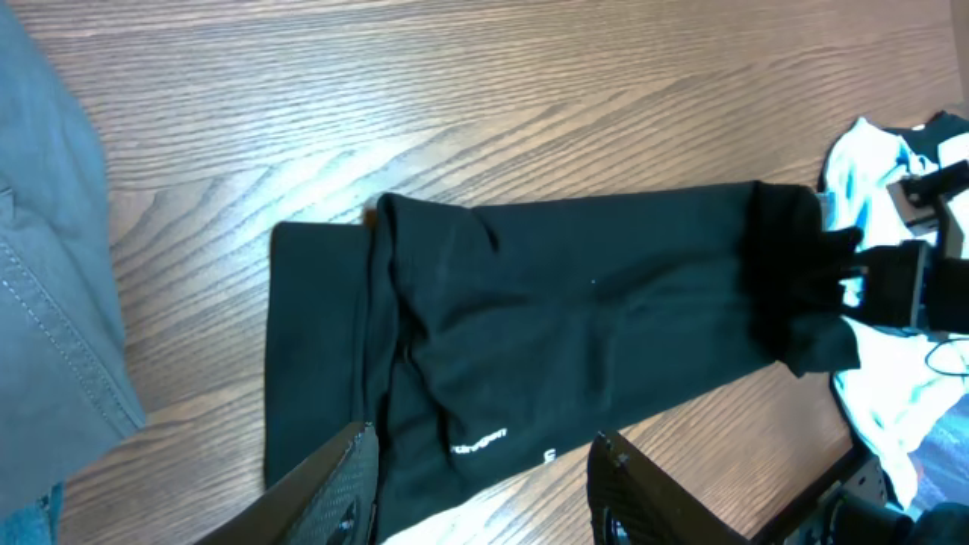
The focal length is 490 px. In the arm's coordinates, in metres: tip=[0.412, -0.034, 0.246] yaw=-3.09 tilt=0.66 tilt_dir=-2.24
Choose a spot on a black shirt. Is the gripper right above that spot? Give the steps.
Black shirt: pixel (560, 320)
Where the gripper would land: (308, 331)
Error right in the picture ≈ 0.185 m
Error up in the picture ≈ 0.003 m
Picture right, in the arm's axes = (cos(yaw), sin(yaw)) = (cos(-3.09), sin(-3.09)) = (-0.999, -0.052)
Picture up, in the arm's axes = (-sin(yaw), cos(yaw)) = (0.052, -0.999)
Move = error right × picture right + error up × picture up = 0.185 × (-0.999, -0.052) + 0.003 × (0.052, -0.999) = (-0.185, -0.013) m
New position = tip + move = (0.412, -0.034) + (-0.185, -0.013) = (0.227, -0.047) m
Distance to move = √((-0.185)² + (-0.013)²) = 0.185 m
Lined up (within 0.02 m)? 0.185 ≥ 0.02, so no
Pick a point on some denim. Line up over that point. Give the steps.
Denim: pixel (46, 273)
Where the gripper would land: (308, 331)
Error right in the picture ≈ -0.112 m
Error up in the picture ≈ 0.035 m
Picture right, in the arm's axes = (cos(yaw), sin(yaw)) = (cos(-3.09), sin(-3.09)) = (-0.999, -0.052)
Picture up, in the arm's axes = (-sin(yaw), cos(yaw)) = (0.052, -0.999)
Move = error right × picture right + error up × picture up = -0.112 × (-0.999, -0.052) + 0.035 × (0.052, -0.999) = (0.114, -0.029) m
New position = tip + move = (0.412, -0.034) + (0.114, -0.029) = (0.526, -0.063) m
Distance to move = √(0.114² + (-0.029)²) = 0.118 m
Lined up already (within 0.02 m)? 0.118 ≥ 0.02, so no
